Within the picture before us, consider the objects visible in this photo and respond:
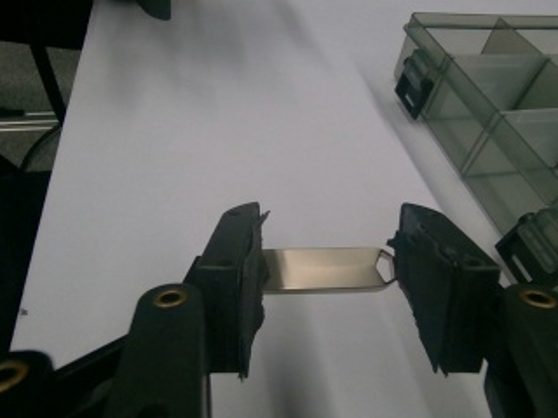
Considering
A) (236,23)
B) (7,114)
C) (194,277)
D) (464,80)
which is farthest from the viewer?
(7,114)

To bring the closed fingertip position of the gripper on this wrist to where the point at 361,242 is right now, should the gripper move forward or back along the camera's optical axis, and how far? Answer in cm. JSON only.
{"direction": "forward", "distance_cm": 5.5}

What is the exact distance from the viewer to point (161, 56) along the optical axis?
25.1 cm

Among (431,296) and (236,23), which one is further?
(236,23)

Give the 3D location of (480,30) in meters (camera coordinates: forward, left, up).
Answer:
(0.237, -0.130, 0.115)

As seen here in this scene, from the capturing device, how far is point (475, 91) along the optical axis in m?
0.175

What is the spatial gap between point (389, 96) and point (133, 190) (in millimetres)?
165

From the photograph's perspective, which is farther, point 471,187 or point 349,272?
point 471,187

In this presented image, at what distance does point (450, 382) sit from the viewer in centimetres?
13.1

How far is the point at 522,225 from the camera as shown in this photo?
14.6 cm

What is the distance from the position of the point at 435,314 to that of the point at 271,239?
97mm

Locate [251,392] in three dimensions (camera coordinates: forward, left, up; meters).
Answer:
(0.126, 0.009, -0.061)

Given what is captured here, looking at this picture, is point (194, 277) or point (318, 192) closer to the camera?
point (194, 277)

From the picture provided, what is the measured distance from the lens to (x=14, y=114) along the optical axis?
3.895 ft

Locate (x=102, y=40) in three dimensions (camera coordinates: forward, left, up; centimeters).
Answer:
(25.7, 11.8, 11.2)

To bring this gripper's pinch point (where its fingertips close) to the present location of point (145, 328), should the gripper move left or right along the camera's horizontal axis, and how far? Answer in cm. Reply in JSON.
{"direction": "left", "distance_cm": 3.4}

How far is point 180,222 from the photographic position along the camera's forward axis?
0.554ft

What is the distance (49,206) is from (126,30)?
0.158 meters

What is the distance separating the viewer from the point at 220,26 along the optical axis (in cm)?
28.2

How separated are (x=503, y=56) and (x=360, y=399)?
188mm

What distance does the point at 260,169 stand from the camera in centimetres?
19.2

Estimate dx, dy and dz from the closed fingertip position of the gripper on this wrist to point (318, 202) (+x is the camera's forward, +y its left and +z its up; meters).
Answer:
(0.068, -0.004, 0.009)

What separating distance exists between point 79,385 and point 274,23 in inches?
11.45

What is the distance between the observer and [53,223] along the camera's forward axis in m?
0.164

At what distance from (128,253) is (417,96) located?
6.83 inches

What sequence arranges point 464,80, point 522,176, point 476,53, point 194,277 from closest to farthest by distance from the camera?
point 194,277 → point 522,176 → point 464,80 → point 476,53

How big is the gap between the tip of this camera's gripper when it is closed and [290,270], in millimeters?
25
